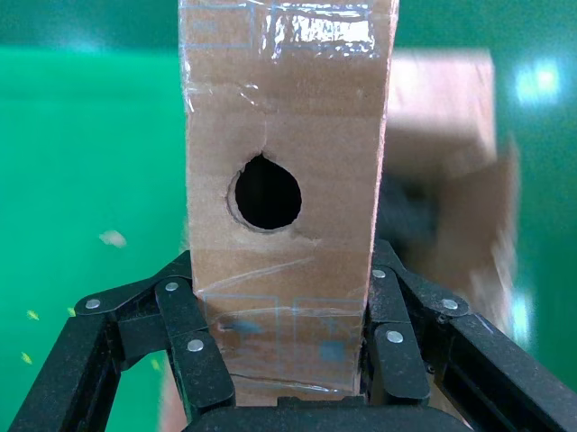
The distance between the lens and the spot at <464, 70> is 531 millimetres.
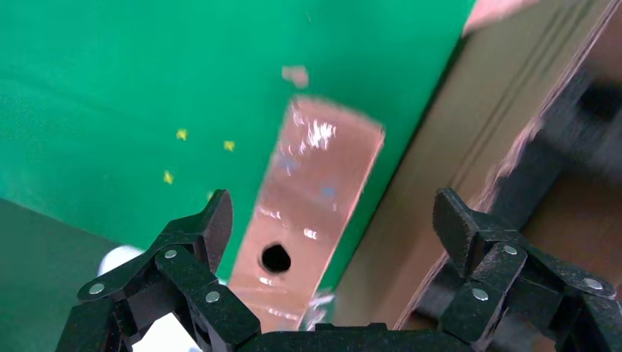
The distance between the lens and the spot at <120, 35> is 344 millimetres.
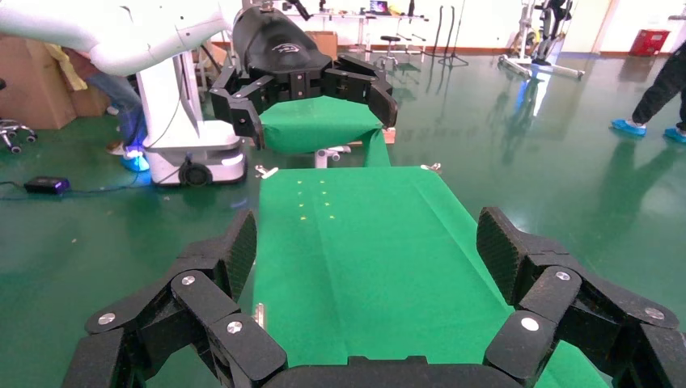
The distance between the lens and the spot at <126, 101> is 2275 millimetres.
